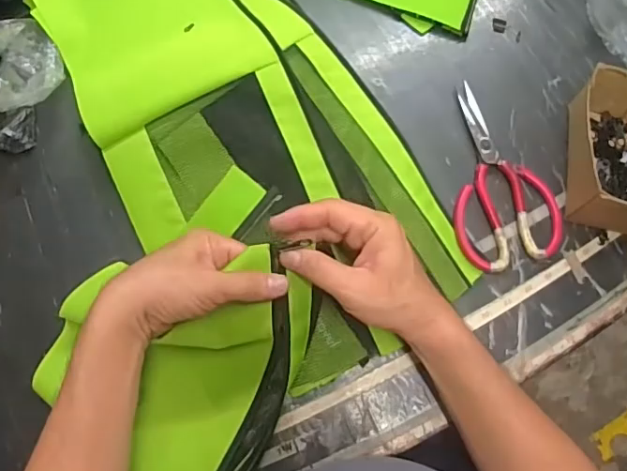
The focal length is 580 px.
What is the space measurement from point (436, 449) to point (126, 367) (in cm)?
31.0

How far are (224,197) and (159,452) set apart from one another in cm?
24.0

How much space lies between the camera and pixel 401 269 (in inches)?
17.29

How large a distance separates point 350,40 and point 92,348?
0.412 metres

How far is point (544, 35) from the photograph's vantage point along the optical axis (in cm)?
59.7

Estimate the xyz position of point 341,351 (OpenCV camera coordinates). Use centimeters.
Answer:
(2.6, 10.2, 50.3)

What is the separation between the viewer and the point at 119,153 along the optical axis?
521 millimetres

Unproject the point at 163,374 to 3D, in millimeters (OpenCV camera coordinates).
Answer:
(-135, 128, 501)

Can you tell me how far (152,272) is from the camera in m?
0.411

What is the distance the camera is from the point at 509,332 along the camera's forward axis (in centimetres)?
51.3

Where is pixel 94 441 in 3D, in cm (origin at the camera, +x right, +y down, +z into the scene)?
(-15.5, 15.2, 37.6)

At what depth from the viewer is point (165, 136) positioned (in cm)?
52.1

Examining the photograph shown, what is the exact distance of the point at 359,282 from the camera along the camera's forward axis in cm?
44.3

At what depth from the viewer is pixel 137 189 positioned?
518mm

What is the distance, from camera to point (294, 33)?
541 millimetres

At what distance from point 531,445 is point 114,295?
1.111 feet
